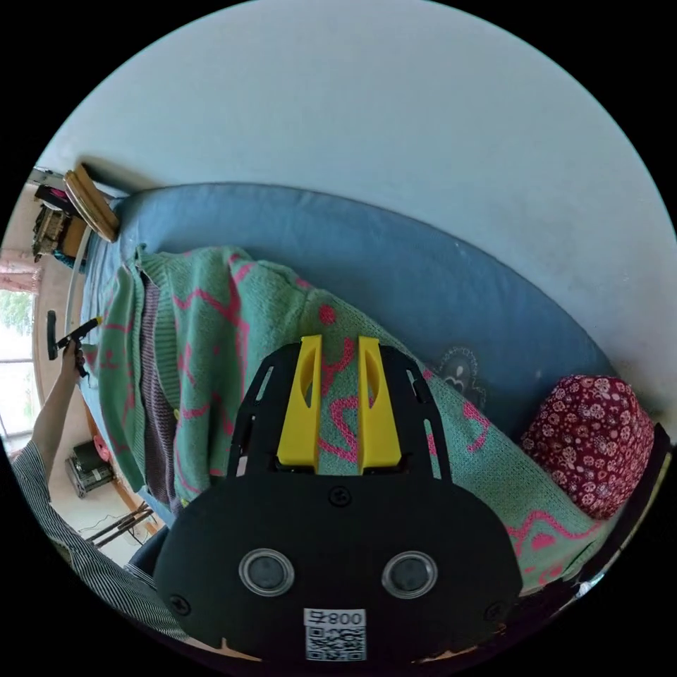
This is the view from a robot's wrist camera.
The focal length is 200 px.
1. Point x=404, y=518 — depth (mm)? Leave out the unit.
39
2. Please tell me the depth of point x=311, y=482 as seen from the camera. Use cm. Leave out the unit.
4.8
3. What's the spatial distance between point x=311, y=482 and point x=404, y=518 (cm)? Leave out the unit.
2.8
